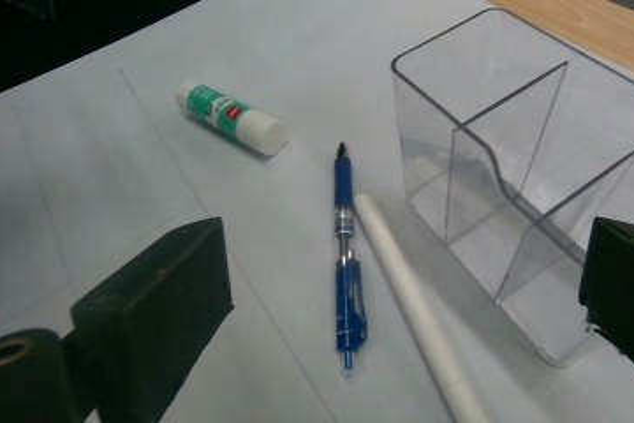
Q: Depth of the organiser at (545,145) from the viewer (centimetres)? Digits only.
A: 19.2
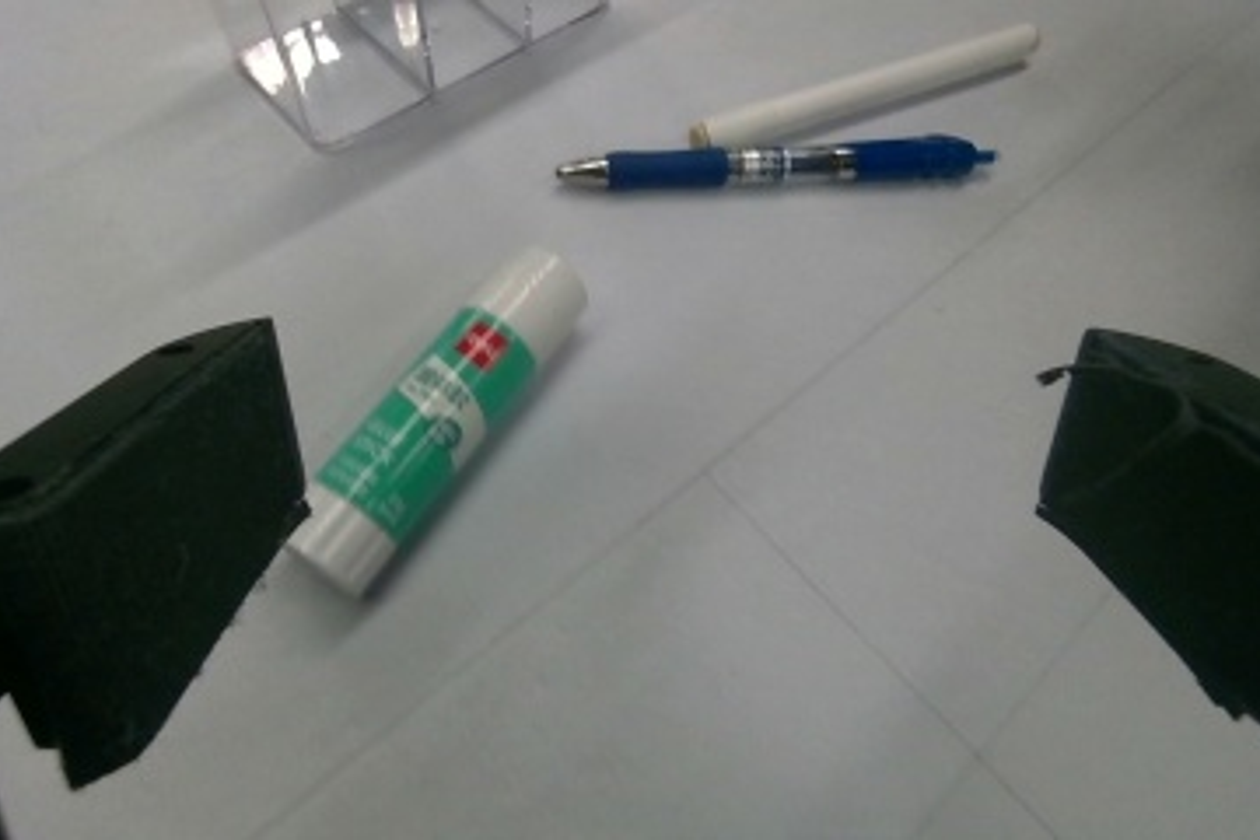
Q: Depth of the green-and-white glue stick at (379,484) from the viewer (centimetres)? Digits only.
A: 17.0
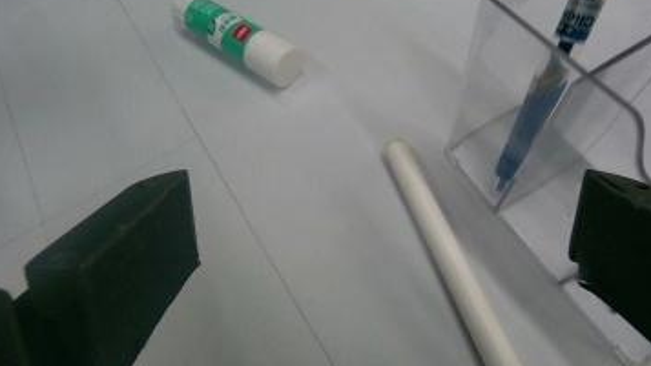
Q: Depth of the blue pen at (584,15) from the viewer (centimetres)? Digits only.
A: 14.1
